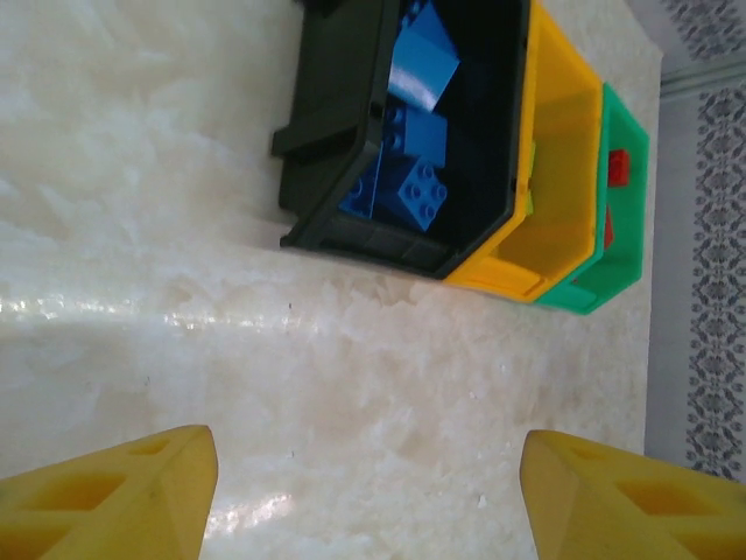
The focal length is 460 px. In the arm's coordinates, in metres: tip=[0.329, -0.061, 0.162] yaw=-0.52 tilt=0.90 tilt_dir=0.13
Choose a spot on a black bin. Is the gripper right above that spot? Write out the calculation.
Black bin: pixel (338, 128)
Going straight down, the gripper lands at: (129, 370)
Error right in the picture ≈ 0.062 m
Error up in the picture ≈ 0.105 m
Picture right, in the arm's axes = (cos(yaw), sin(yaw)) = (cos(-0.52), sin(-0.52)) = (0.868, -0.497)
Picture up, in the arm's axes = (-sin(yaw), cos(yaw)) = (0.497, 0.868)
Move = error right × picture right + error up × picture up = 0.062 × (0.868, -0.497) + 0.105 × (0.497, 0.868) = (0.106, 0.060) m
New position = tip + move = (0.329, -0.061) + (0.106, 0.060) = (0.435, -0.001) m
Length of the move = √(0.106² + 0.060²) = 0.122 m
Lined up (within 0.02 m)? 0.122 ≥ 0.02, so no
